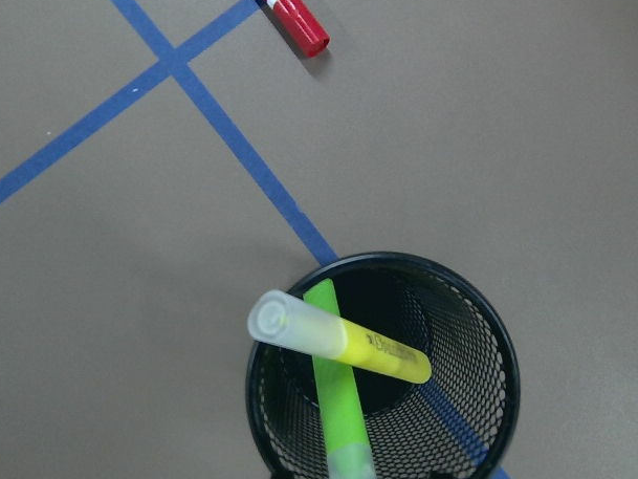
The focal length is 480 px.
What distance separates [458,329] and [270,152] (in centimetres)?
13.0

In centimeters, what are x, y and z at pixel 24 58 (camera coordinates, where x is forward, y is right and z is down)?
(25.4, -15.6, -9.6)

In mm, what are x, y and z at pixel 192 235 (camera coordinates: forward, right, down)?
(253, -66, -2)

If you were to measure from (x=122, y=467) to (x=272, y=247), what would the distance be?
13.6cm

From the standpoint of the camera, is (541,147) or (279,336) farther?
(541,147)

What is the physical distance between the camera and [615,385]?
25.8cm

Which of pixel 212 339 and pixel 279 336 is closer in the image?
pixel 279 336

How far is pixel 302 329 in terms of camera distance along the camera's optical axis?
0.146 m

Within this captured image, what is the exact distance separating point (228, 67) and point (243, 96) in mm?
18

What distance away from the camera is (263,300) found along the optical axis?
0.144m

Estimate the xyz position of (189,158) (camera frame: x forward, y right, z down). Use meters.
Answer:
(0.255, -0.069, -0.043)

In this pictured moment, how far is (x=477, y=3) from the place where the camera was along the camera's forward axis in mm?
264

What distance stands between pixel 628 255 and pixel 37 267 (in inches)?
12.35

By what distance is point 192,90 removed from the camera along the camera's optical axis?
0.841 ft

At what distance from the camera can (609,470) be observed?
256 millimetres

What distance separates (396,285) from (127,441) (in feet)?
0.523

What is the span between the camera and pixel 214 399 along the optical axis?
0.822ft

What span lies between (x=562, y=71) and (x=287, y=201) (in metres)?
0.167

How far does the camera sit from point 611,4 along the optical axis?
0.876 feet

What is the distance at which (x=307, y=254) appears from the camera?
255 mm
